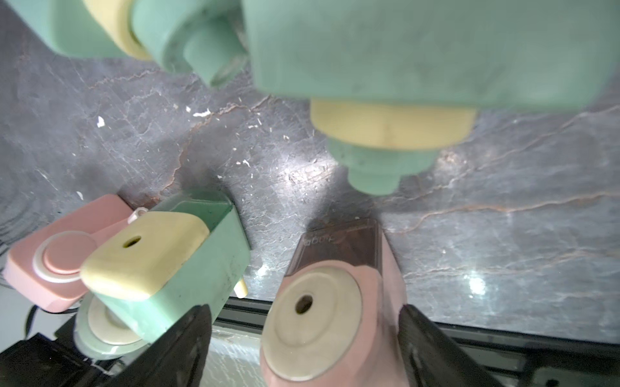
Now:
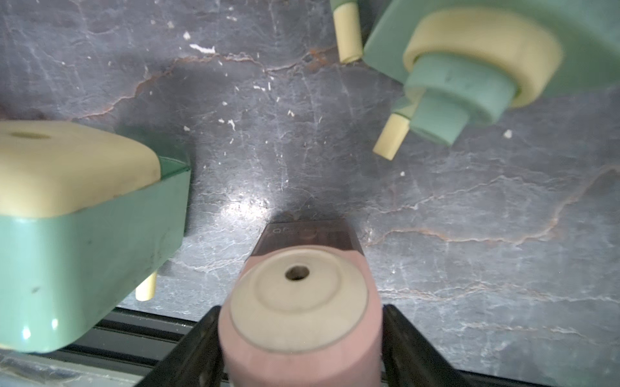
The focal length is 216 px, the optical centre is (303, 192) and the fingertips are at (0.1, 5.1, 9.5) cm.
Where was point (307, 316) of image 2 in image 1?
[310, 348]
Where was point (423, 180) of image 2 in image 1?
[452, 155]
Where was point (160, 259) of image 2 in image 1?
[236, 276]
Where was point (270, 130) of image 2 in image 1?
[275, 158]
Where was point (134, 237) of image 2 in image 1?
[210, 275]
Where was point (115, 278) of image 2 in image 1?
[208, 304]
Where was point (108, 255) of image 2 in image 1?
[196, 296]
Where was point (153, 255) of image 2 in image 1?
[229, 278]
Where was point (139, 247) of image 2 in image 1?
[216, 279]
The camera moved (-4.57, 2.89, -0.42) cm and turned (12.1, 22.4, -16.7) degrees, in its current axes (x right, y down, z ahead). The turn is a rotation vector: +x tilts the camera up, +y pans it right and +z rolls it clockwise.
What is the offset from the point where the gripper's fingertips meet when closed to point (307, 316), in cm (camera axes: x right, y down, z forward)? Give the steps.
Same point in image 1: (310, 348)
Lens distortion: small
Without the rotation = (310, 348) rotated by (-12.1, -22.4, 16.7) degrees = (141, 439)
Parallax in x = 141 − 307 = -166 px
Pixels from centre = 141 − 303 = -162 px
Depth = (focal length × move right − pixels from centre × move ahead) / parallax = (216 × (-4.57) − (-162) × (-0.42)) / (-166) = (-987.12 − 68.04) / (-166) = -1055.16 / (-166) = 6.4 cm
Right of the camera ≈ 0.1 cm
Down from the camera ≈ 3.4 cm
Offset = (right, down, depth) − fingertips = (0.1, 3.4, 6.4) − (0.1, 5.1, 9.5) = (0.0, -1.7, -3.1) cm
Is that point where the fingertips would close? no
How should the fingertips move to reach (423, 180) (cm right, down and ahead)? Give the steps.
Same point in image 1: (452, 155)
Lens distortion: small
Without the rotation = (452, 155) rotated by (-12.1, -22.4, 16.7) degrees = (348, 229)
Parallax in x = 348 − 423 = -75 px
Pixels from centre = 348 − 303 = 45 px
Depth = (focal length × move right − pixels from centre × move ahead) / parallax = (216 × (-4.57) − 45 × (-0.42)) / (-75) = (-987.12 − (-18.9)) / (-75) = -968.22 / (-75) = 12.9 cm
Right of the camera = (x − centre x) × depth / focal length = (423 − 303) × 12.9 / 216 = 7.2 cm
Down from the camera = (y − centre y) × depth / focal length = (180 − 192) × 12.9 / 216 = -0.7 cm
Offset = (right, down, depth) − fingertips = (7.2, -0.7, 12.9) − (0.1, 5.1, 9.5) = (7.1, -5.8, 3.4) cm
Is that point where the fingertips would close? no
